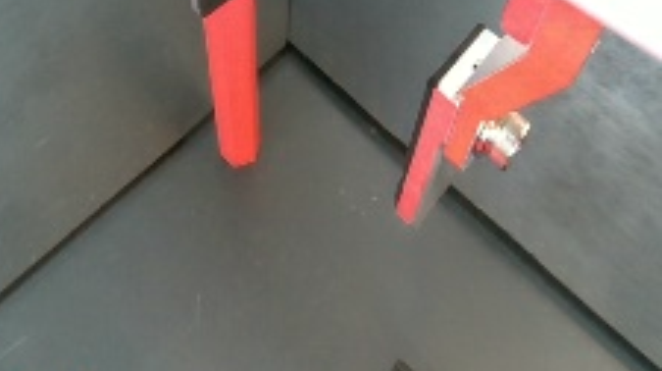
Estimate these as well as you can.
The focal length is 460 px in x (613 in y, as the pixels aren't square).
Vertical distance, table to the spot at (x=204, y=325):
0.0 centimeters
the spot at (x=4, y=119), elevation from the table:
6.2 centimeters
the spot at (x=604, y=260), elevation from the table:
2.7 centimeters
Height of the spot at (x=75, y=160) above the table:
3.2 centimeters
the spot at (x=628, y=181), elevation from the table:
5.4 centimeters
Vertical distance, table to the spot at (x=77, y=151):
3.4 centimeters
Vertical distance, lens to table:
28.4 centimeters
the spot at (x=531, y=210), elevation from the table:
2.4 centimeters
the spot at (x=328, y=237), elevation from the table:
0.0 centimeters
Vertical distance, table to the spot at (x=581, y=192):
4.1 centimeters
